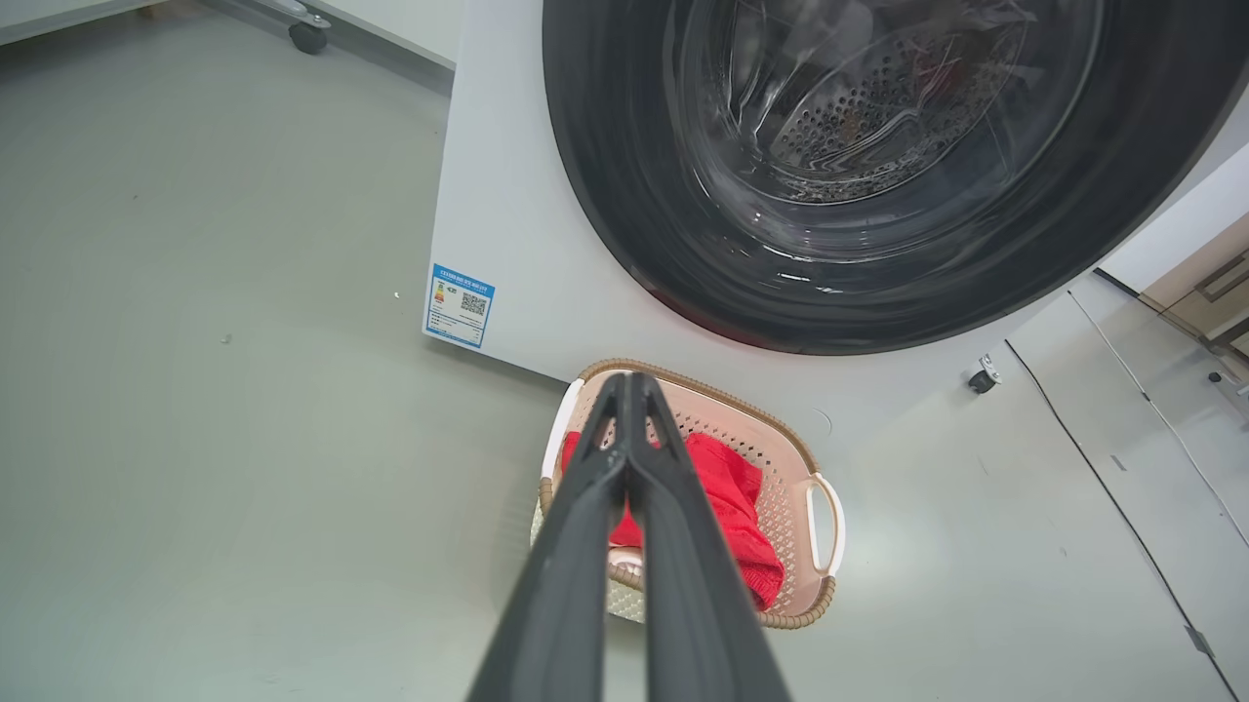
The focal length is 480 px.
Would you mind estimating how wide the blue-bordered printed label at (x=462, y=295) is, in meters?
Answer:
0.069 m
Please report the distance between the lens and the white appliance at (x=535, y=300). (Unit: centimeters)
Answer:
53.2 cm
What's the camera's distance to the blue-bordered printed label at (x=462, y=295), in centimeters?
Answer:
53.9 cm
